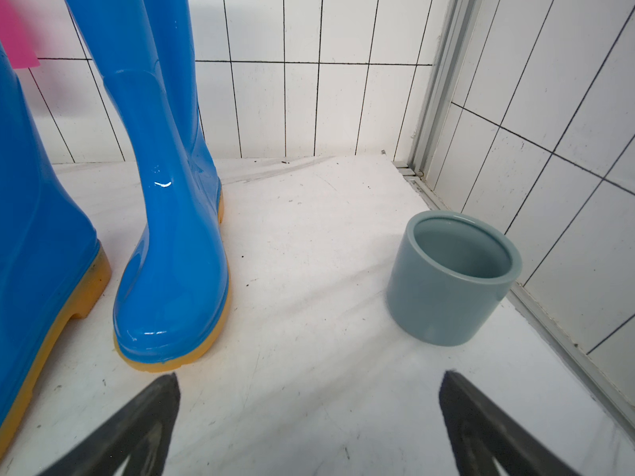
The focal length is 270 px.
Operator: Camera view: the boot near (22, 265) left or right of the gripper?
Robot: left
Operator: Looking at the image, how far left or right of the fingertips is the grey cup, in centimetres?
Robot: right: 9.3
